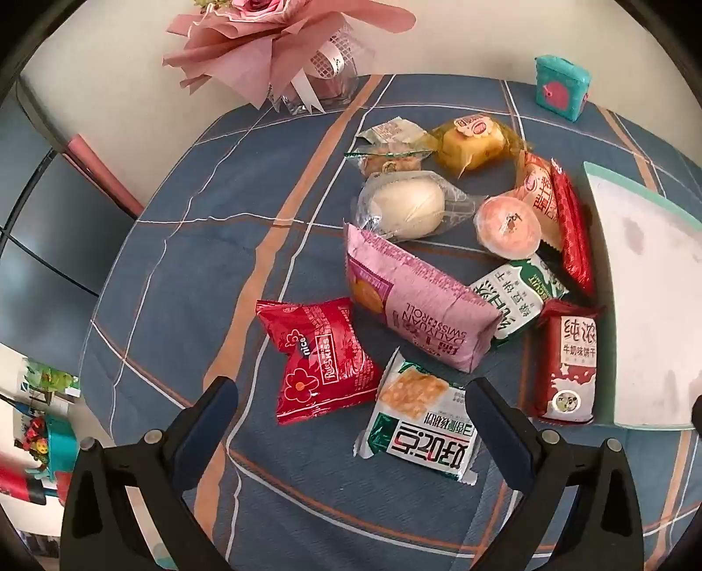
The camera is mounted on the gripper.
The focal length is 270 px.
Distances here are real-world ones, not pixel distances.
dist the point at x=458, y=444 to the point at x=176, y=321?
10.8 in.

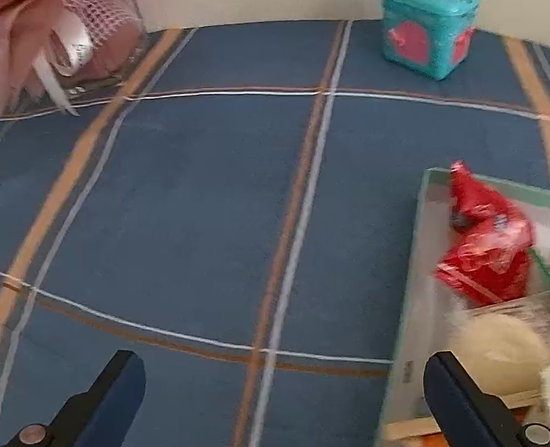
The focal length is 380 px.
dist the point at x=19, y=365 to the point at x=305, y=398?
8.3 in.

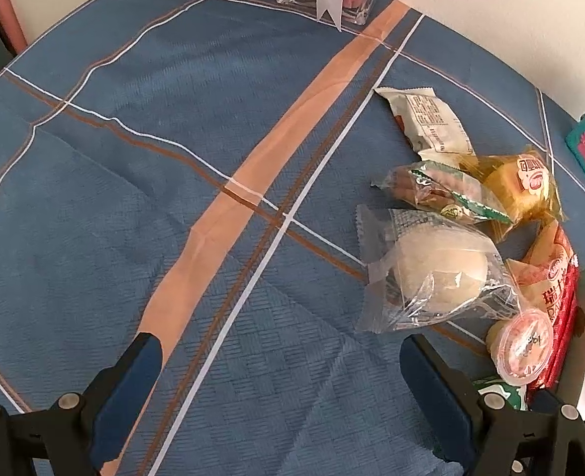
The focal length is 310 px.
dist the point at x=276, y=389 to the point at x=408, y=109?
8.1 in.

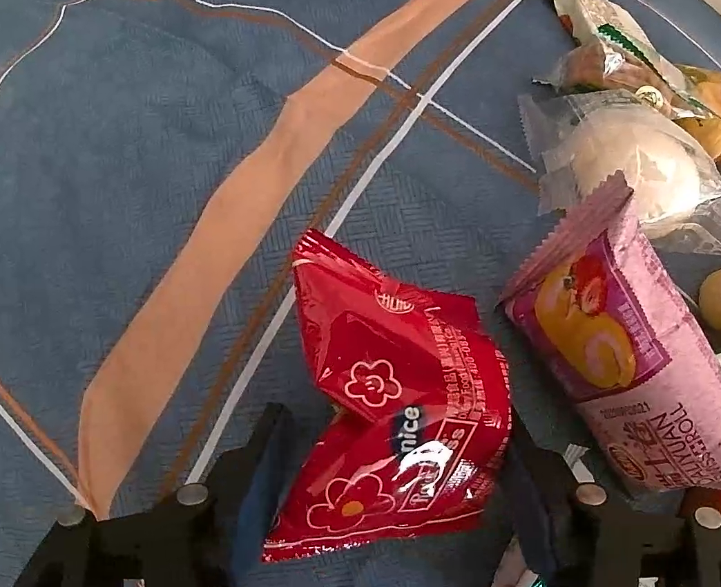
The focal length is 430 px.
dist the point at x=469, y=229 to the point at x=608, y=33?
3.6 in.

